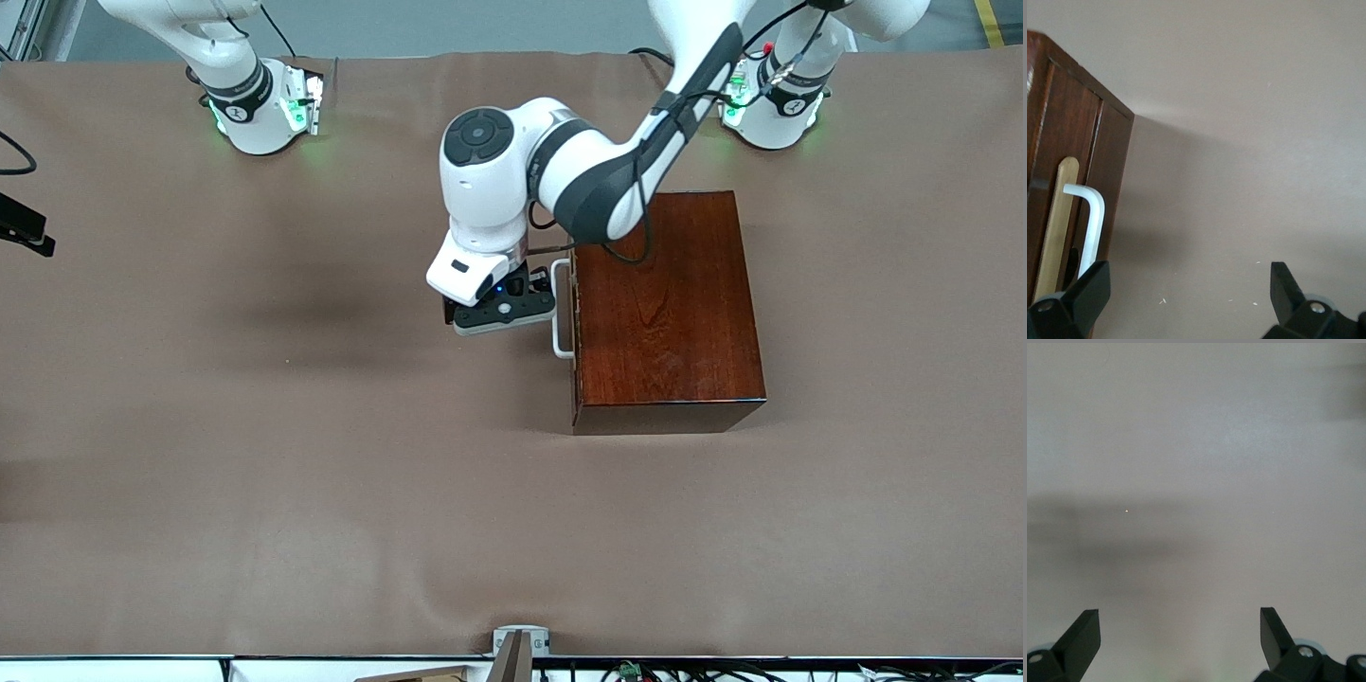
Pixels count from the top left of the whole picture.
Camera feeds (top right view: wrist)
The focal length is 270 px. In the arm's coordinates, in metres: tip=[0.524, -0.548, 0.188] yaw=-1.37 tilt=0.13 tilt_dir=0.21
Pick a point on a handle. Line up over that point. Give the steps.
Handle: at (1092, 219)
Spot straight below the gripper: (1200, 226)
Gap right in the image ≈ -0.078 m
Gap up in the image ≈ 0.030 m
Image right, in the arm's axes = (cos(yaw), sin(yaw)) = (cos(-1.37), sin(-1.37)) = (0.199, -0.980)
Image up, in the arm's axes = (-sin(yaw), cos(yaw)) = (0.980, 0.199)
Move = gap right · image right + gap up · image up = -0.078 · (0.199, -0.980) + 0.030 · (0.980, 0.199) = (0.014, 0.082) m
Target = tip + move = (0.524, -0.548) + (0.014, 0.082) = (0.538, -0.466) m
Length of the move = √(0.014² + 0.082²) = 0.083 m
Lined up to begin with (within 0.02 m)? 0.083 ≥ 0.02, so no
